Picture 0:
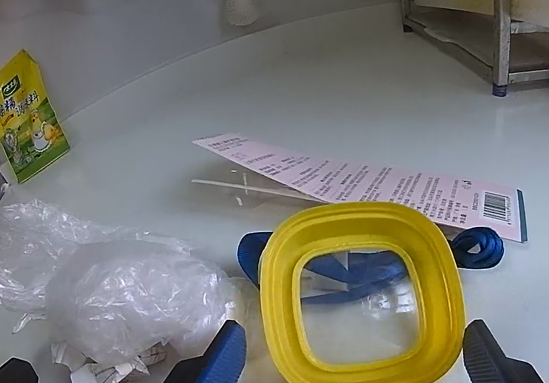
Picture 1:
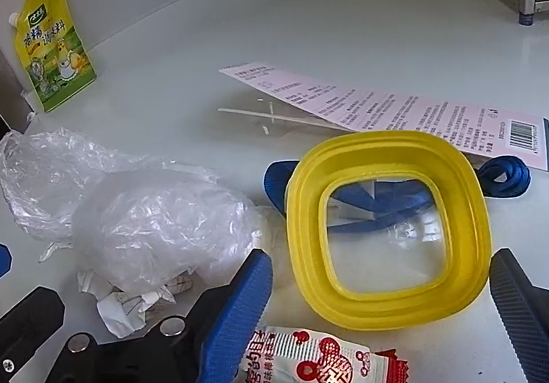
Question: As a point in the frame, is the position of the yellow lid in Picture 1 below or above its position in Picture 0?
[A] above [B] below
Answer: [A] above

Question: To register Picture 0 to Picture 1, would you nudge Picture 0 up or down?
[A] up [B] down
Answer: [A] up

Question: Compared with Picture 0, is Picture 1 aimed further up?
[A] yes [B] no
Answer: [B] no

